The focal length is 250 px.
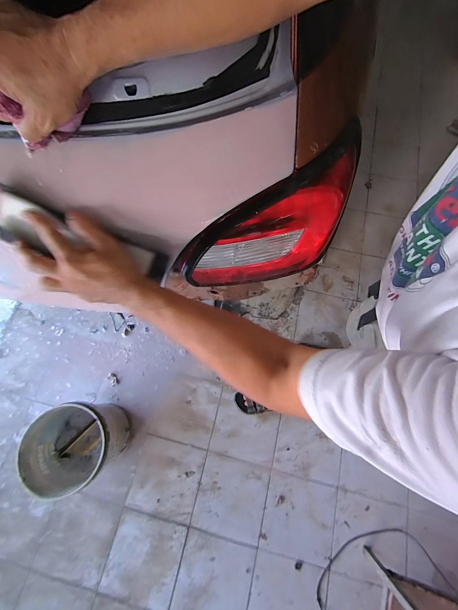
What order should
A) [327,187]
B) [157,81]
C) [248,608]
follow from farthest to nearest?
[248,608]
[327,187]
[157,81]

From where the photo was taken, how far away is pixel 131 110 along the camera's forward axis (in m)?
0.30

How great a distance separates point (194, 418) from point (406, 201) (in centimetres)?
179.6

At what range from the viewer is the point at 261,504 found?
1095 mm

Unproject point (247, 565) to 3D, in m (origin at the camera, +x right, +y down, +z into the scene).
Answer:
(0.077, 1.082, 1.038)

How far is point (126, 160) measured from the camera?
12.38 inches

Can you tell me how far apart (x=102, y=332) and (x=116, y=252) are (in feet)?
3.70

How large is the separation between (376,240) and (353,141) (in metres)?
1.25

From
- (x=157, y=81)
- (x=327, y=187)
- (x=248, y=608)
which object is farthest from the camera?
(x=248, y=608)

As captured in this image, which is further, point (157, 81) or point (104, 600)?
point (104, 600)

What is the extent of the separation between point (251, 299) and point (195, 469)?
32.17 inches

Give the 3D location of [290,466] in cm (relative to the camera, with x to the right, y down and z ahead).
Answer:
(28.0, 73.2, 113.5)

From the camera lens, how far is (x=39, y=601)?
3.317 feet

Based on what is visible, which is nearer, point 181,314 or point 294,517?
point 181,314

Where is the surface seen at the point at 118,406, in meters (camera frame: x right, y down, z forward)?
(-0.525, 0.483, 1.184)

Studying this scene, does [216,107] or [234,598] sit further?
[234,598]

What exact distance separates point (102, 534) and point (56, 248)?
135.1 centimetres

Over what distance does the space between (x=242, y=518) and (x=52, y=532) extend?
0.82m

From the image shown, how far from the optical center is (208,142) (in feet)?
1.05

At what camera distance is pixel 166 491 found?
1.11 metres

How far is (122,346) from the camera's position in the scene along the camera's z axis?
129.2cm

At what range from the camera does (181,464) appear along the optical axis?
3.727 feet

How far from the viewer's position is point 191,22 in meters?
0.23
